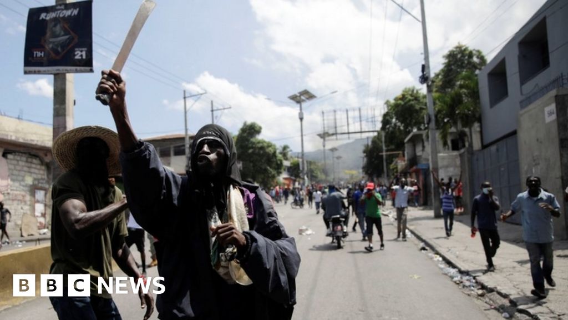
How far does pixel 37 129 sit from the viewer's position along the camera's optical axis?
2231cm

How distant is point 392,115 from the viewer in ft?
150

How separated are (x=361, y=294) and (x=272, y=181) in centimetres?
3872

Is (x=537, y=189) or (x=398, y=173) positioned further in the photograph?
(x=398, y=173)

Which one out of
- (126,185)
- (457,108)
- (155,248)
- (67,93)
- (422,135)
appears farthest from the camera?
(422,135)

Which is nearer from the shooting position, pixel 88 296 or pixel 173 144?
pixel 88 296

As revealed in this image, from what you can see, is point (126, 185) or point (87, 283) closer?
point (126, 185)

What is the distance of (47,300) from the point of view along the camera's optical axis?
6828 mm

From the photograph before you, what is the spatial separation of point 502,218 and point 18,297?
7749mm

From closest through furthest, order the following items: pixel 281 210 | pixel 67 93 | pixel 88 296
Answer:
1. pixel 88 296
2. pixel 67 93
3. pixel 281 210

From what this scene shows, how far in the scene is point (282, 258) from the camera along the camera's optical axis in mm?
1903

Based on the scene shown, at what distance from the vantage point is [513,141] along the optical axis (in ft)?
51.9

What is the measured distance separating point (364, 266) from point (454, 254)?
2.63 meters

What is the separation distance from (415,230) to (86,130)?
14891 millimetres

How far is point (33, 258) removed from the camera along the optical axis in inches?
286

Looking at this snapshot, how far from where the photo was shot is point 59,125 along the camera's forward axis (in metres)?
9.27

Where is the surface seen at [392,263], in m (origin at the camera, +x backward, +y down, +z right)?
(-9.66, 2.28, 2.42)

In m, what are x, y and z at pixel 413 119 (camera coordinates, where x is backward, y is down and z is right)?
(-43.75, -4.04, 13.01)

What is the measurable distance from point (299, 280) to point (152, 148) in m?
6.45

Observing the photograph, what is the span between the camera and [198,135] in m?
2.02

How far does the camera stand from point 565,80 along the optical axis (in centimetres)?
1541

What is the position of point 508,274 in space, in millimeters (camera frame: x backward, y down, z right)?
(-7953, 2092, 4097)

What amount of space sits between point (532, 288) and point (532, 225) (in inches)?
42.4
